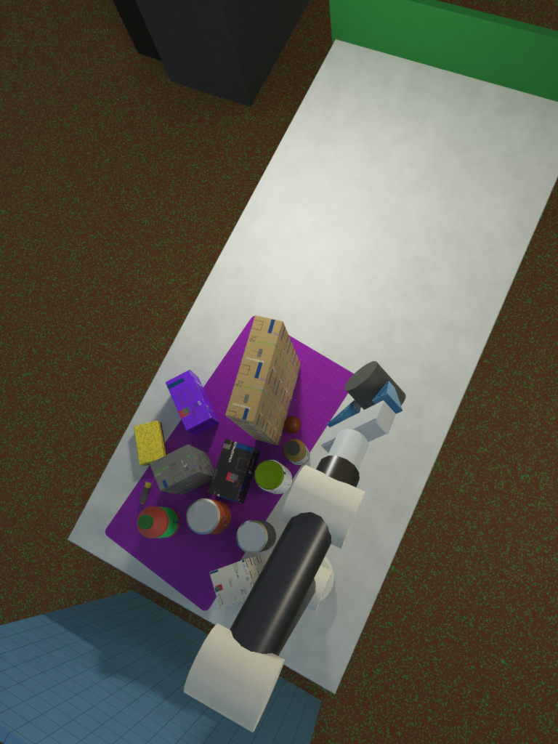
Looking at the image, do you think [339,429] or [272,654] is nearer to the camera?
[272,654]

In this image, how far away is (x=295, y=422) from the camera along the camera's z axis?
132.9 cm

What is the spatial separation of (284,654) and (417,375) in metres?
0.679

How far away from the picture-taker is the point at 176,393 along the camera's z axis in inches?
53.20

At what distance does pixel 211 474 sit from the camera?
4.298ft

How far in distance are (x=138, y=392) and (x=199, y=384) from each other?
2.822ft

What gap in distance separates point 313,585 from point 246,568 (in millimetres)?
129

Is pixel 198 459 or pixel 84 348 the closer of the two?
pixel 198 459

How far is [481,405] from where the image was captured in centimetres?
198.4

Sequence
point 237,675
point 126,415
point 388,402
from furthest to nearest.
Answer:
1. point 126,415
2. point 388,402
3. point 237,675

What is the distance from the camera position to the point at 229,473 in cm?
128.1

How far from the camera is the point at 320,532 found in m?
0.769

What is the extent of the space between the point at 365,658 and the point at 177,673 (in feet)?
2.133

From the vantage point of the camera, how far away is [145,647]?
155.6 cm

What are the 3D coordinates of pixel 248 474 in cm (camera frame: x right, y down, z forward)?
(-6.9, 22.7, 129.7)

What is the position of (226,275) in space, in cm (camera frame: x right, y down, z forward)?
(-13.5, -24.6, 149.2)

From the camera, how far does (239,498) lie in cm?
127.6

